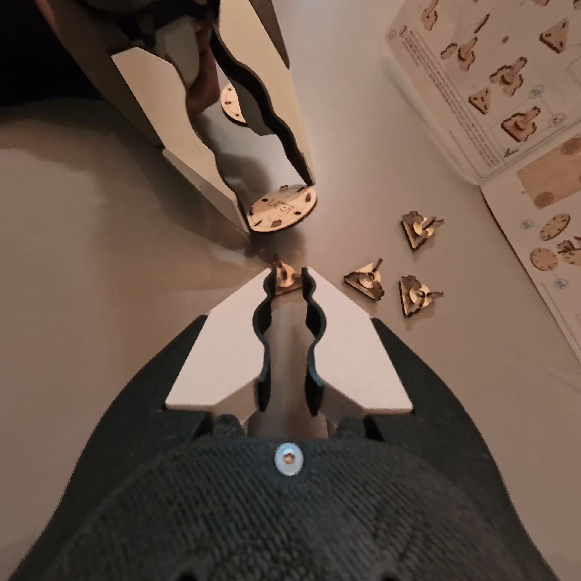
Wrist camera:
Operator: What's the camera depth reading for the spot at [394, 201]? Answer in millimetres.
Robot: About 217mm
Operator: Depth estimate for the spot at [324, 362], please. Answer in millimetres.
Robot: About 76mm
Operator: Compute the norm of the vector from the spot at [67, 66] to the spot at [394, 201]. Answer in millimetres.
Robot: About 289mm
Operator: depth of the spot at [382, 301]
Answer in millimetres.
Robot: About 192mm
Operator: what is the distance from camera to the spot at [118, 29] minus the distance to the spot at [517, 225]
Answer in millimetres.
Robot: About -97mm
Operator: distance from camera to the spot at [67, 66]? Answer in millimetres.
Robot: About 194mm
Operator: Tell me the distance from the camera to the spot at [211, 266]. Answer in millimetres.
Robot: About 186mm
